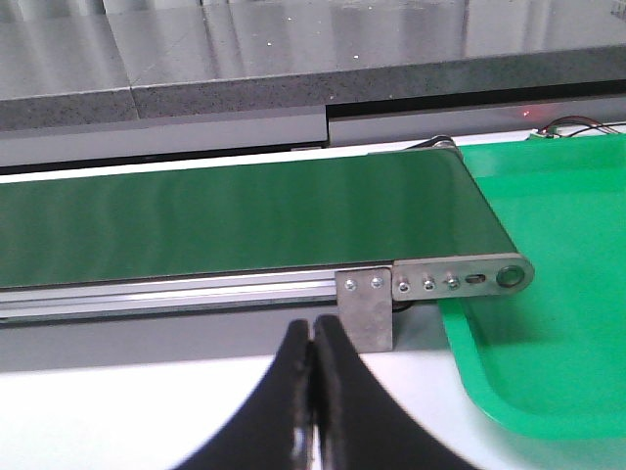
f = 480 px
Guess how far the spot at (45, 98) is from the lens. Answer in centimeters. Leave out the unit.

55.3

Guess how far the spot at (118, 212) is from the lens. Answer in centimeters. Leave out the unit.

36.2

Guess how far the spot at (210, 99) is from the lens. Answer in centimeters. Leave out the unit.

55.6

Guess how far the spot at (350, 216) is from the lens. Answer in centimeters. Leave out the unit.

33.1

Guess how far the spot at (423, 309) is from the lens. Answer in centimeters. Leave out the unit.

35.0

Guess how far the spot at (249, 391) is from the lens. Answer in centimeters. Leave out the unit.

30.2

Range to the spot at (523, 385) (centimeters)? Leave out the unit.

28.6

